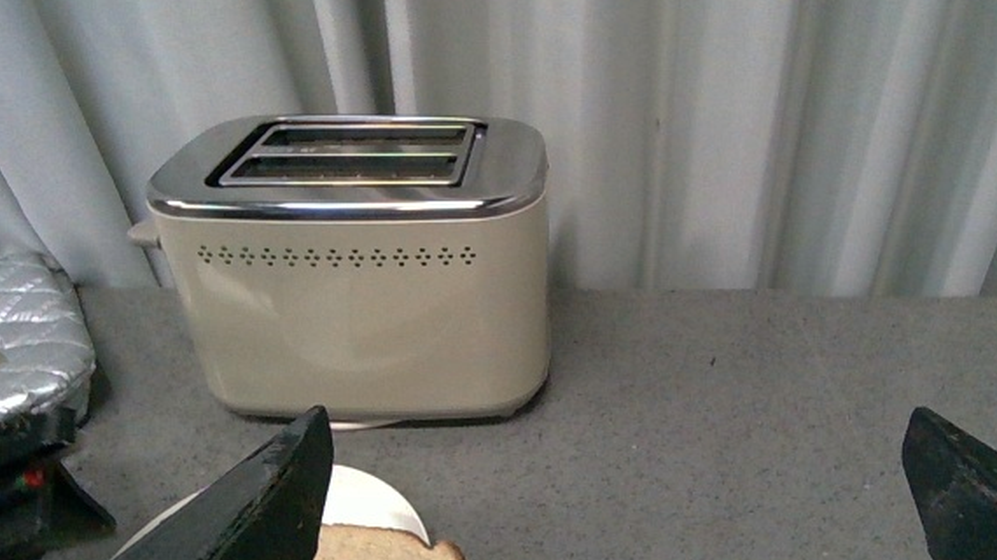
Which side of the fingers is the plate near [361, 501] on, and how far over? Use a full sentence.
The left/right gap between the gripper fingers and the plate near [361, 501] measures 12.1 cm to the left.

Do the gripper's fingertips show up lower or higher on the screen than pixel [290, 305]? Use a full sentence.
In the photo, the gripper's fingertips appear lower than pixel [290, 305].

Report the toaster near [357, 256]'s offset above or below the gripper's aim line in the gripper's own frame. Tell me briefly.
Go 13.1 cm down.

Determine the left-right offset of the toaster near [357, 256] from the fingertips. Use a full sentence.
For the fingers to line up with the toaster near [357, 256], the hand should shift 12.1 cm to the left.

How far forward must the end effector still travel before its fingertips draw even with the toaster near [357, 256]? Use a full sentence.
In the gripper's forward direction, the gap from the tips to the toaster near [357, 256] measures 28.6 cm.

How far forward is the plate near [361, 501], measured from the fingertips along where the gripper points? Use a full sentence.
The remaining forward travel before the fingers are even with the plate near [361, 501] is 21.9 cm.

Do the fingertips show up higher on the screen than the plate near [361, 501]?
Yes.

